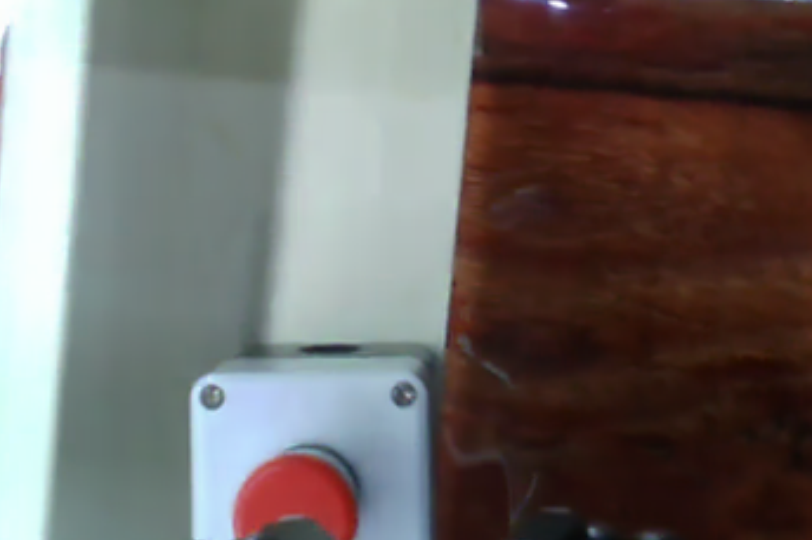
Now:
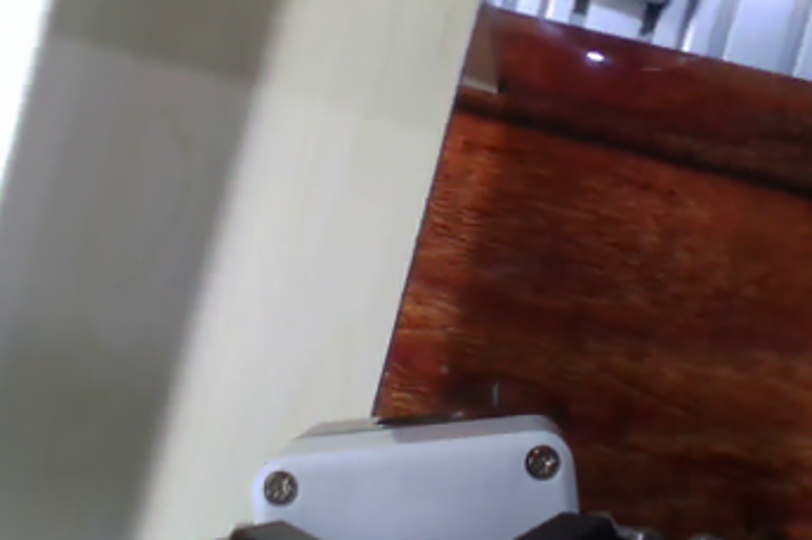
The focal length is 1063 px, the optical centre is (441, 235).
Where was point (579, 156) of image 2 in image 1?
[567, 104]
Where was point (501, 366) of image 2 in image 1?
[526, 312]
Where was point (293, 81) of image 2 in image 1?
[321, 75]
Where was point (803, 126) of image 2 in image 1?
[772, 42]
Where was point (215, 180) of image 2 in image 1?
[265, 176]
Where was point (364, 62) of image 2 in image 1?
[384, 47]
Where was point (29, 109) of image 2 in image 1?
[82, 139]
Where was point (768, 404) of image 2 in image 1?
[778, 306]
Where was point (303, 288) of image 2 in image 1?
[361, 262]
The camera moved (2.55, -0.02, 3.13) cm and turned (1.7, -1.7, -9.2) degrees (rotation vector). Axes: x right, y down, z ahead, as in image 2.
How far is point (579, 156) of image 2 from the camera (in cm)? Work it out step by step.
In image 1: (567, 104)
Lens distortion: small
With the camera's turn undone = (567, 104) rotated by (-1.7, 1.7, 9.2) degrees = (615, 160)
Parallax in x = 615 - 579 = 36 px
Pixels from centre = 615 - 441 = 174 px
Depth = (focal length * move right - pixels from centre * move ahead) / parallax = (1063 * 2.55 - 174 * 3.13) / 36 = (2710.65 - 544.62) / 36 = 2166.03 / 36 = 60.2 cm
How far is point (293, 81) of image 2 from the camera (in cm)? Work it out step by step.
In image 1: (321, 75)
Lens distortion: small
With the camera's turn undone = (321, 75) rotated by (-1.7, 1.7, 9.2) degrees = (378, 93)
Parallax in x = 378 - 293 = 85 px
Pixels from centre = 378 - 441 = -63 px
Depth = (focal length * move right - pixels from centre * move ahead) / parallax = (1063 * 2.55 - (-63) * 3.13) / 85 = (2710.65 - (-197.19)) / 85 = 2907.84 / 85 = 34.2 cm
